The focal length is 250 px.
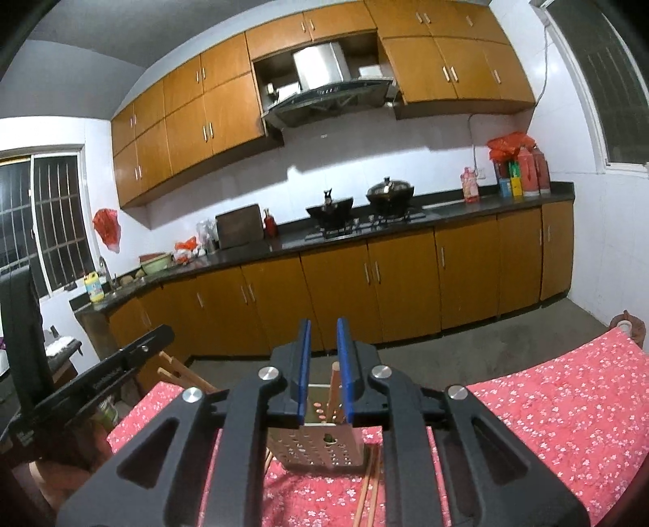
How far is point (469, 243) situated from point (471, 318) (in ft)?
1.626

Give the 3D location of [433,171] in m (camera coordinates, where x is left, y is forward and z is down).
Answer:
(-0.824, 1.652, -0.700)

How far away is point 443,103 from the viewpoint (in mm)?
1263

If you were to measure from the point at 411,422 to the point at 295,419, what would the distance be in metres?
0.033

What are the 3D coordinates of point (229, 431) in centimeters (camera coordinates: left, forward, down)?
(2.4, 5.1, 4.4)

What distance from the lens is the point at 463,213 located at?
119.8 centimetres

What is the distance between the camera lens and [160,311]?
153.9 centimetres

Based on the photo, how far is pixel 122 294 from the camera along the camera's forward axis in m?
1.277

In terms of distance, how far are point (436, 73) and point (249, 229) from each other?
5.961 feet

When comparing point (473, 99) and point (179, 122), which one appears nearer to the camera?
point (473, 99)

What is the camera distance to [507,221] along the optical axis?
1151 millimetres

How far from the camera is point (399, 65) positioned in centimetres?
116.0

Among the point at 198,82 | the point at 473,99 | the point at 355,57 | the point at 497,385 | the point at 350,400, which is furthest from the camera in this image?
the point at 355,57

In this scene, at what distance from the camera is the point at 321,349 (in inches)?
61.03

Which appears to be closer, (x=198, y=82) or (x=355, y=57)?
(x=198, y=82)

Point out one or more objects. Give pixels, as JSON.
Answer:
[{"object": "red floral cloth", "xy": [547, 410]}, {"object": "handle", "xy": [336, 386]}]

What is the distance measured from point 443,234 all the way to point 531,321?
91.2cm

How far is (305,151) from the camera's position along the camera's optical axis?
5.774ft
